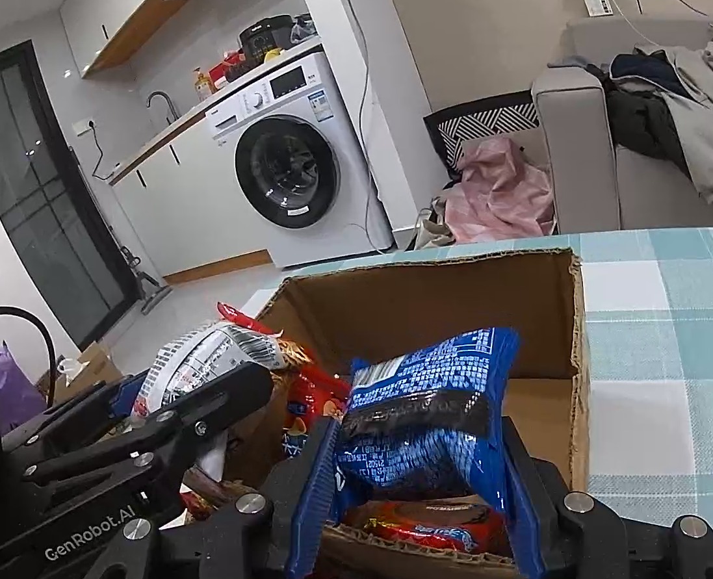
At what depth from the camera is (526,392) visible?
0.258m

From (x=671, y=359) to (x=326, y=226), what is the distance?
6.524 feet

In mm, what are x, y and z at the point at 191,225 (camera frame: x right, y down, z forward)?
(-1165, -462, 2621)

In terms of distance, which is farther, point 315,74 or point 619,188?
point 315,74

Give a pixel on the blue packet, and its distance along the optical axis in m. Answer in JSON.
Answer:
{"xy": [428, 401], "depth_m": 0.105}

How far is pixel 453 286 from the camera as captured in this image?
0.246 m

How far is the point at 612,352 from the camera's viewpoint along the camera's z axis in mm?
264

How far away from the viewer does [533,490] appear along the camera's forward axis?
7.2 centimetres

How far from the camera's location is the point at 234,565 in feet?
0.184

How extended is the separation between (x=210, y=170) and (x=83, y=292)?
4.634 feet

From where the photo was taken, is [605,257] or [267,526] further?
[605,257]

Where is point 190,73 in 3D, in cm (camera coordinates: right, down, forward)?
(-140.6, -178.2, 273.2)

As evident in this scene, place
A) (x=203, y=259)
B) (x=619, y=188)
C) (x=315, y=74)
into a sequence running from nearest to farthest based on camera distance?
(x=619, y=188), (x=315, y=74), (x=203, y=259)

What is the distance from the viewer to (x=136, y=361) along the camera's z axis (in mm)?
2176

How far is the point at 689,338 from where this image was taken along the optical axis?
0.236 meters

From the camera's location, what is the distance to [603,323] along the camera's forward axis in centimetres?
29.4

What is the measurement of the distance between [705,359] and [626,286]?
0.390 ft

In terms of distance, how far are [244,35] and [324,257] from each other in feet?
5.081
